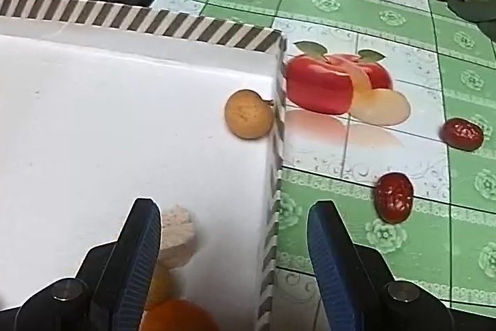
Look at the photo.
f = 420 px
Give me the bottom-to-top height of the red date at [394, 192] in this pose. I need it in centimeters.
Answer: 1.8
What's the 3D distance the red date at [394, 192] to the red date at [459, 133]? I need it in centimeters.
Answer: 7.3
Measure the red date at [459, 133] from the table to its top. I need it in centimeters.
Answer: 2.0
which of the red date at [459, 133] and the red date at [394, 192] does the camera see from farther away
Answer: red date at [459, 133]
